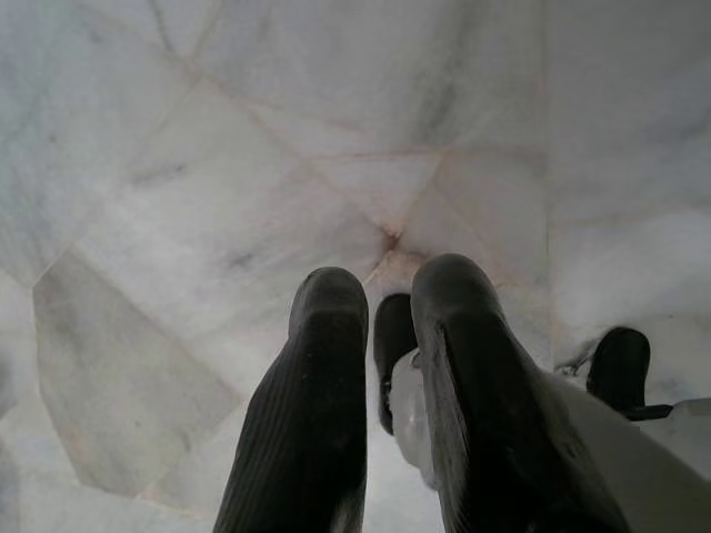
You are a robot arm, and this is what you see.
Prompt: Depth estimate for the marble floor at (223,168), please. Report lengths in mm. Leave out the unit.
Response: 632

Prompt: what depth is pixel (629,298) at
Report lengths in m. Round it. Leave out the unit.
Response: 0.62

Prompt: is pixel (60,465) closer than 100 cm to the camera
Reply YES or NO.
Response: YES

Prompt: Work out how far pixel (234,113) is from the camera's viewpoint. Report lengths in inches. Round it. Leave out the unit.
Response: 25

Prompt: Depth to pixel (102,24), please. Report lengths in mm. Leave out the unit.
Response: 630

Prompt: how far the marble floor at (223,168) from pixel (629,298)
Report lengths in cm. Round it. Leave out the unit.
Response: 59

